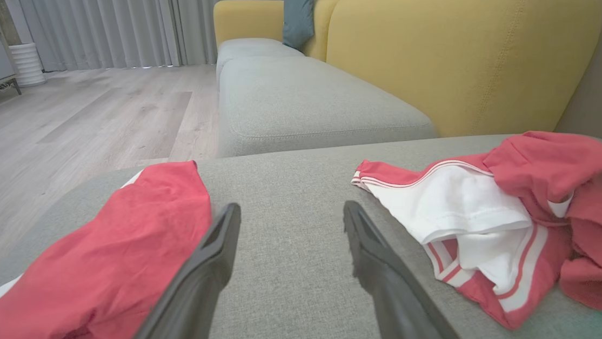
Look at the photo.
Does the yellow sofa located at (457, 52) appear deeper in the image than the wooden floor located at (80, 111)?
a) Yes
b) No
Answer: b)
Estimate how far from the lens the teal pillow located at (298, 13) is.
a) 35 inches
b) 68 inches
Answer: b)
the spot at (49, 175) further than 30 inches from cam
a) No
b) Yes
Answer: b)
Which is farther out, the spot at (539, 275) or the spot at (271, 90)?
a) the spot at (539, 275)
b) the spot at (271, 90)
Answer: b)
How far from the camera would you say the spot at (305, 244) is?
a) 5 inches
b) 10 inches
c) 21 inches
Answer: b)
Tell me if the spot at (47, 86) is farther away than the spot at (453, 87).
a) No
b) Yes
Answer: b)
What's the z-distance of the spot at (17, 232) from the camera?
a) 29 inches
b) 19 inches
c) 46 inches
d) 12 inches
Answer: a)
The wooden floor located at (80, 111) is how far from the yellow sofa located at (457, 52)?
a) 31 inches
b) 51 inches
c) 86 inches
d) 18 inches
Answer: c)
